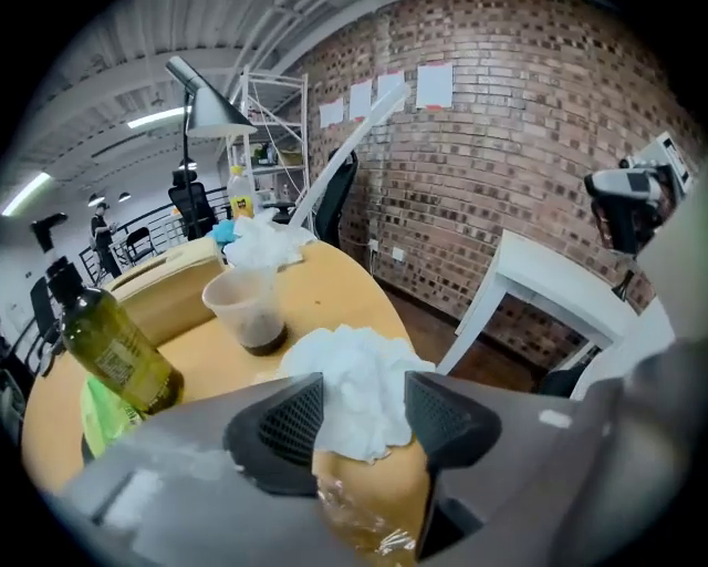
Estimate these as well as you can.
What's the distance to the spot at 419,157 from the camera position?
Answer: 0.816 metres
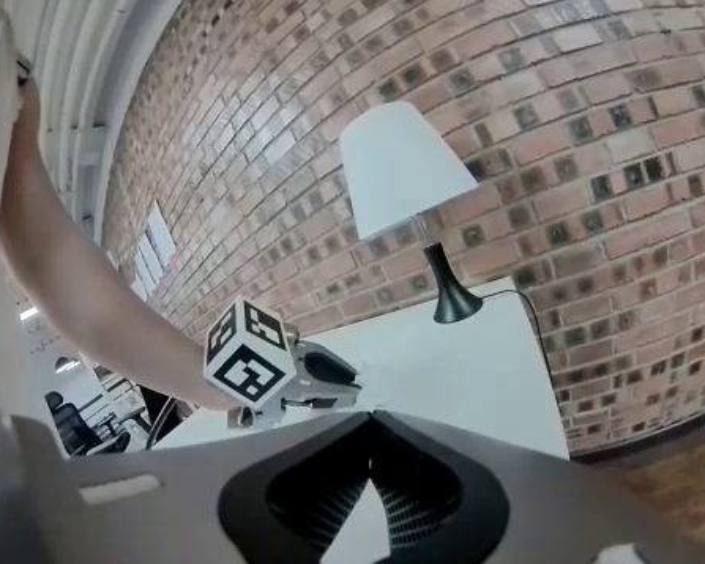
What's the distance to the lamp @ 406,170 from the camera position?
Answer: 0.298 metres
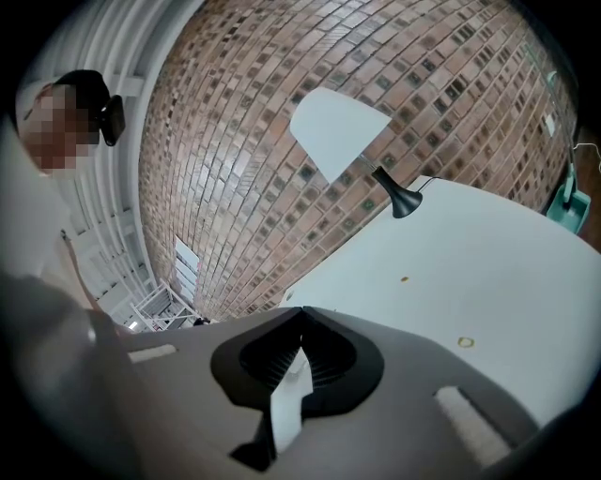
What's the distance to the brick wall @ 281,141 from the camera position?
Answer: 0.449 metres
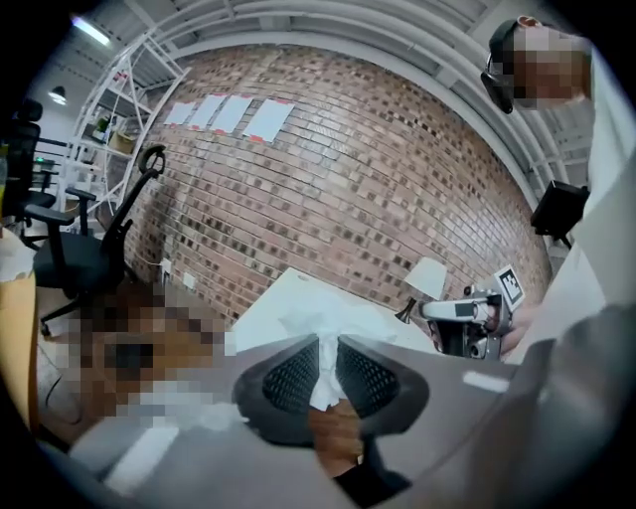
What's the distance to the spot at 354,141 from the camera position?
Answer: 0.713 metres
